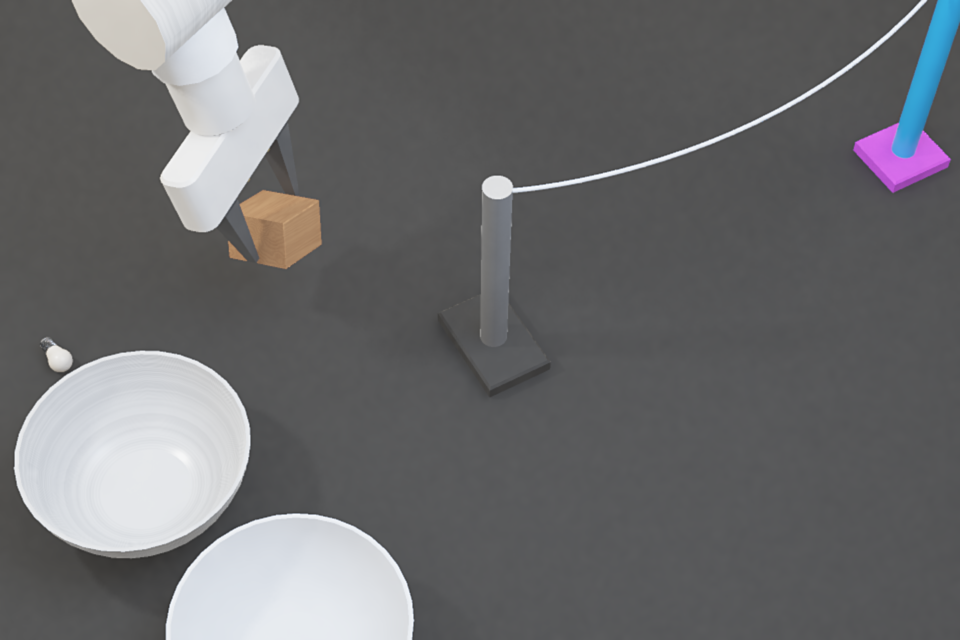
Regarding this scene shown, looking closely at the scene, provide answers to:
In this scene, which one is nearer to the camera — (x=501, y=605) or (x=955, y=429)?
(x=501, y=605)

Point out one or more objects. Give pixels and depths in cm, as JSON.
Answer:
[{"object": "bulb", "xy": [56, 355], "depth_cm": 137.2}]

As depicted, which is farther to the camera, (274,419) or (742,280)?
(742,280)

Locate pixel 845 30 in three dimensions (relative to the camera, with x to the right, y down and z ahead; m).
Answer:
(0.369, -0.292, 1.636)

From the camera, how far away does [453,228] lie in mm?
1482

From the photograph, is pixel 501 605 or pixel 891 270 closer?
pixel 501 605

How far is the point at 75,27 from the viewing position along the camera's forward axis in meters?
1.629

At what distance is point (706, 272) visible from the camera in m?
1.454

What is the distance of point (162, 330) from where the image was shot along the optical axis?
1.412 metres

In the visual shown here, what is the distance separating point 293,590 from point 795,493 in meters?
0.413

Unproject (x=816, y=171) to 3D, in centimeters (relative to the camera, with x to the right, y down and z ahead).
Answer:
(31.6, -14.0, 152.6)

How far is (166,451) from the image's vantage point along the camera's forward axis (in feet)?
4.382

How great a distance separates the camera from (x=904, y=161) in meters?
1.514

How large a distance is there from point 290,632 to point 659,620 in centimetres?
28.4

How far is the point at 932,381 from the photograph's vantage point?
1388 millimetres

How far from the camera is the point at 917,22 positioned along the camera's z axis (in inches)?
64.70

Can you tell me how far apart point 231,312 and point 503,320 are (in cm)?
24.6

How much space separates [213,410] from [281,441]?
0.064 m
